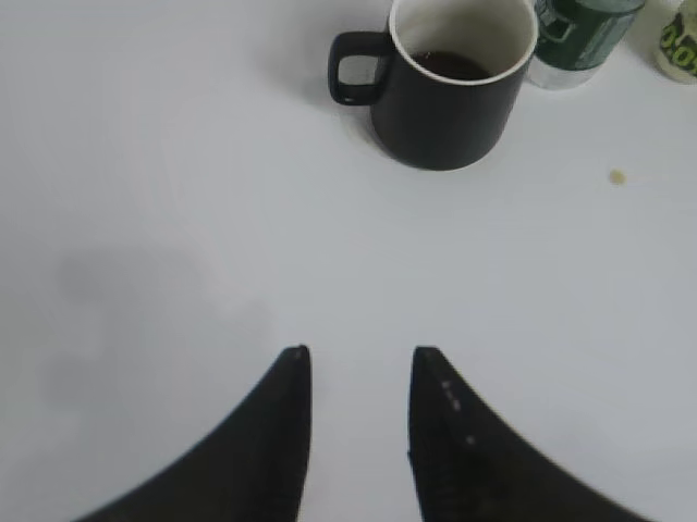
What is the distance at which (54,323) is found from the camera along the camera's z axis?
0.311 meters

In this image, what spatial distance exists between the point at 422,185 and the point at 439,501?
0.271 m

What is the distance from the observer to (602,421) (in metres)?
0.297

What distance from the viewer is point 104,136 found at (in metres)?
0.356

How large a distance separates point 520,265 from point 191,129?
0.231 m

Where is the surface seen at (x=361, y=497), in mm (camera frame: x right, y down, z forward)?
(7, 133, 281)

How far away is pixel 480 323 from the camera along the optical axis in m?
0.315

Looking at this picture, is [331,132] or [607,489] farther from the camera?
[331,132]

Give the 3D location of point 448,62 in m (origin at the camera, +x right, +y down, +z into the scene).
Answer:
(0.065, -0.118, 0.351)

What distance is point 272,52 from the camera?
384 millimetres

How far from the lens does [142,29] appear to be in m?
0.389

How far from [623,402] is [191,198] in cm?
28.2

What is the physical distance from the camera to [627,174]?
35.2 cm

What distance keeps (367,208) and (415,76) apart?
0.089 m

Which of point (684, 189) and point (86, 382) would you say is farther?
point (684, 189)

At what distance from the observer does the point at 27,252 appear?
32.6 cm

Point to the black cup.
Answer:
[455, 79]
